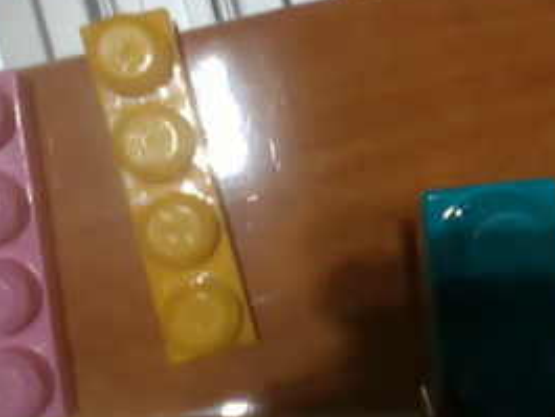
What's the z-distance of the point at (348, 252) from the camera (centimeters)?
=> 36.0cm, roughly.
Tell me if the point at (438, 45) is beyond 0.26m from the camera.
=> yes
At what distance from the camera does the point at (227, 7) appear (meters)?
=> That's 0.361m.
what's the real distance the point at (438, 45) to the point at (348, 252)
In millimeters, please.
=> Looks like 87mm.
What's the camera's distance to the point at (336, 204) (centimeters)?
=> It's roughly 35.9cm from the lens.
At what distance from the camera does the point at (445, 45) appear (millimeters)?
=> I'd say 359mm.
